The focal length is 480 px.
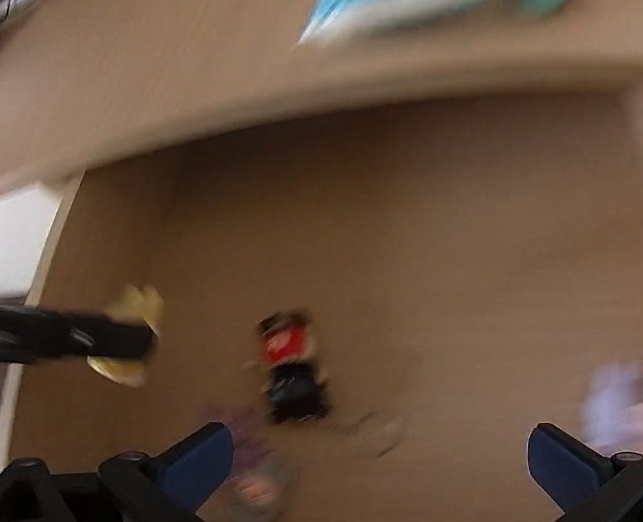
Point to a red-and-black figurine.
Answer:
[291,372]

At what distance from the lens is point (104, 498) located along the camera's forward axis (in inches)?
2.93

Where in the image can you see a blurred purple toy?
(249, 460)

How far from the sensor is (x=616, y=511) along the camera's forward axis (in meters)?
0.059

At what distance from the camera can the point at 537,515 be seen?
0.189 metres

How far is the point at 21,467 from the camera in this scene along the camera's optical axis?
0.078 m

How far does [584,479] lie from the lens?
88 millimetres

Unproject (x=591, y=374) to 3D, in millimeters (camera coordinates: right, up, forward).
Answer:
(133, -54, 211)

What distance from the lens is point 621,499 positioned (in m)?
0.063

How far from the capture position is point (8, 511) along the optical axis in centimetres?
6.6

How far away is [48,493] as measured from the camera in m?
0.067
